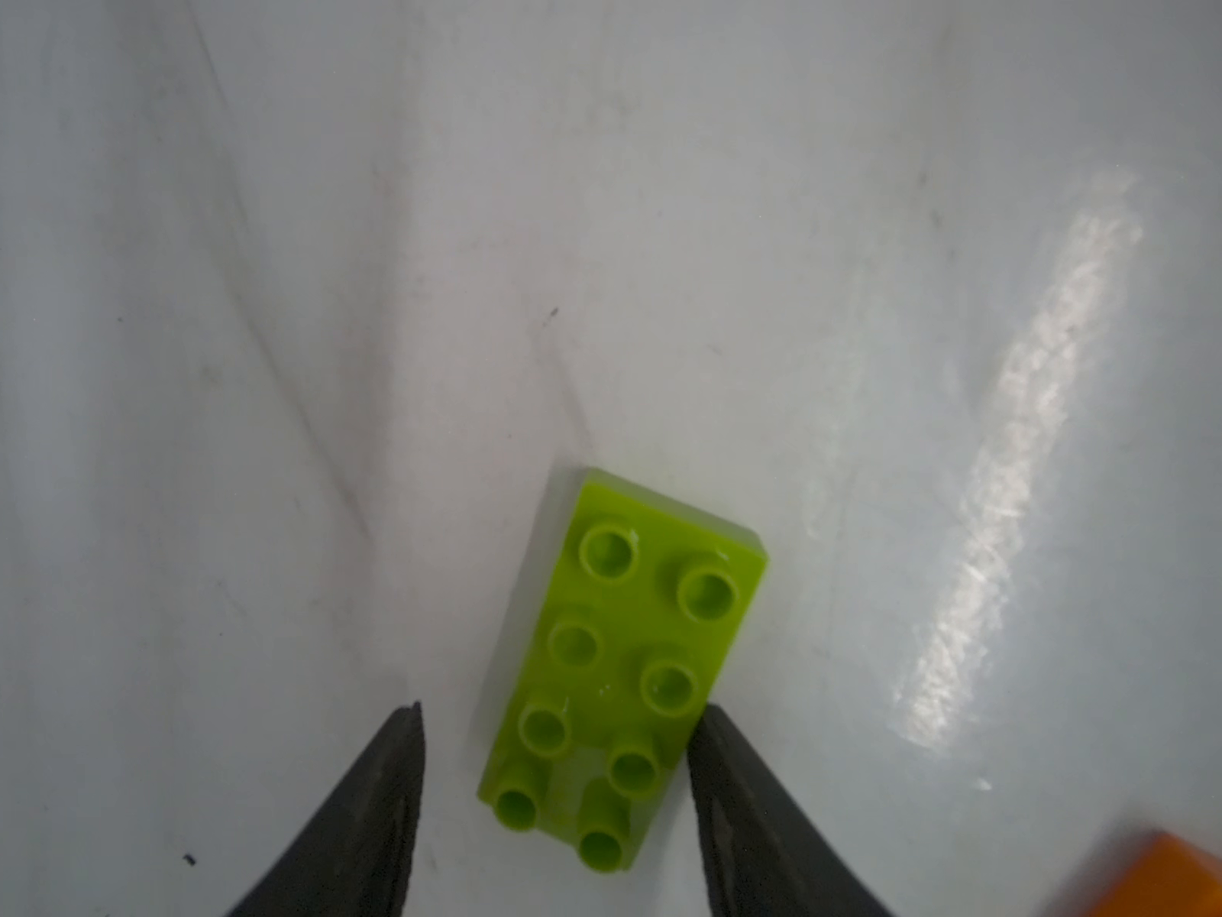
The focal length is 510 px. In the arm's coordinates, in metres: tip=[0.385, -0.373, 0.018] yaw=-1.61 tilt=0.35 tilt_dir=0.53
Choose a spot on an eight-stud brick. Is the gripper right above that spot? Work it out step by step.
Eight-stud brick: at (622, 676)
Going straight down, the gripper lands at: (559, 737)
Offset right in the picture ≈ 0.011 m
Offset up in the picture ≈ 0.016 m
Picture right, in the arm's axes = (cos(yaw), sin(yaw)) = (cos(-1.61), sin(-1.61)) = (-0.039, -0.999)
Picture up, in the arm's axes = (-sin(yaw), cos(yaw)) = (0.999, -0.039)
Move = offset right × picture right + offset up × picture up = 0.011 × (-0.039, -0.999) + 0.016 × (0.999, -0.039) = (0.016, -0.012) m
New position = tip + move = (0.385, -0.373) + (0.016, -0.012) = (0.401, -0.385) m
Distance to move = √(0.016² + (-0.012)²) = 0.02000 m
Lined up (within 0.02 m)? 0.02000 ≥ 0.02, so no
